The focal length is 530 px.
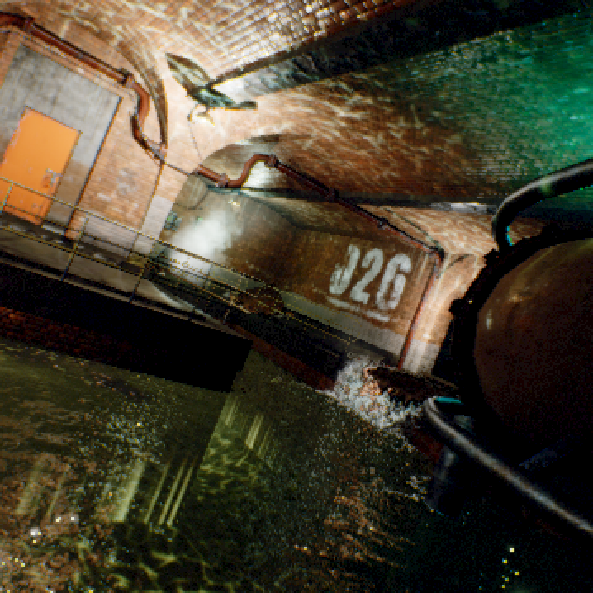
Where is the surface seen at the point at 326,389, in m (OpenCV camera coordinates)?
(0.98, 2.87, 16.56)

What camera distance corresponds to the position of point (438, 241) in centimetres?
1685

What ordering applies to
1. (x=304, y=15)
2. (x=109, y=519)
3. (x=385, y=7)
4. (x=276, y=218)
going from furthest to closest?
(x=276, y=218) > (x=109, y=519) > (x=304, y=15) > (x=385, y=7)

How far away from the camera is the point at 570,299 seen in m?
1.73

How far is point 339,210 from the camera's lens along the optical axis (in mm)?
18996

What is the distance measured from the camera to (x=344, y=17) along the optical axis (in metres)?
6.07

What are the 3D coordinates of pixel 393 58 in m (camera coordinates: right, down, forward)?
(1.18, -2.84, 6.18)

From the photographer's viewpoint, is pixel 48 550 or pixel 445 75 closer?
pixel 445 75

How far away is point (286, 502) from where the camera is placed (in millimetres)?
15854

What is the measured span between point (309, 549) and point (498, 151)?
1086 centimetres

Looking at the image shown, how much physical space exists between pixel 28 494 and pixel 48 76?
26.3 ft

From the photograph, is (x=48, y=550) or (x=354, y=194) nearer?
(x=48, y=550)

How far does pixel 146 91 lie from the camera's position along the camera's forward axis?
11.6 meters

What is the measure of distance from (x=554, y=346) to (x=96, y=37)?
11932 millimetres

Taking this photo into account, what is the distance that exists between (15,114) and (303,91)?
19.1ft

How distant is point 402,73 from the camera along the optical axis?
23.1 feet

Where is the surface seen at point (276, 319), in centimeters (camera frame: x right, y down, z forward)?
(-77, 94, 2229)

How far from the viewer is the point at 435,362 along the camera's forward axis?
718 inches

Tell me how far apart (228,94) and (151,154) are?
9.96 ft

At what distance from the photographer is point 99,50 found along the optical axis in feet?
36.5

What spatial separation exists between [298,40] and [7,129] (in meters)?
6.63

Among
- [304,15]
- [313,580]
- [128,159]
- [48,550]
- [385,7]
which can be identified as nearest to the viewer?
[385,7]

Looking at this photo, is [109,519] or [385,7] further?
[109,519]
